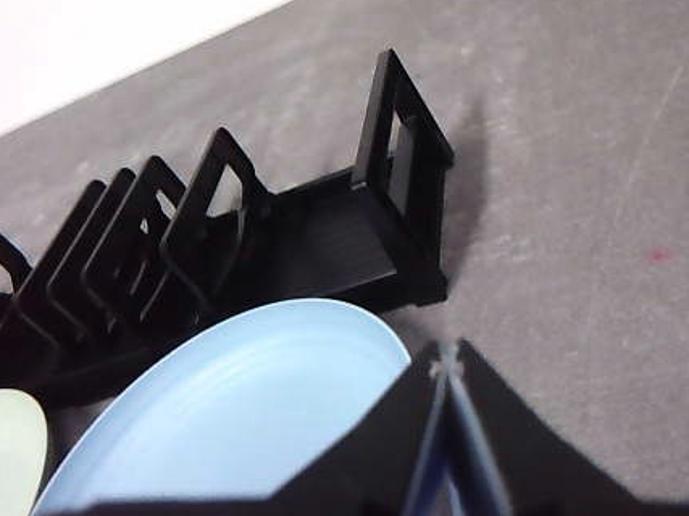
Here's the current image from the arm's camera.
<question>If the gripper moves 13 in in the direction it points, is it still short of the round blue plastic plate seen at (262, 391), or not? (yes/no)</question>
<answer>no</answer>
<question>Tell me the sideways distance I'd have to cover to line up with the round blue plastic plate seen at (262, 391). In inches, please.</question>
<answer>3.6 to the left</answer>
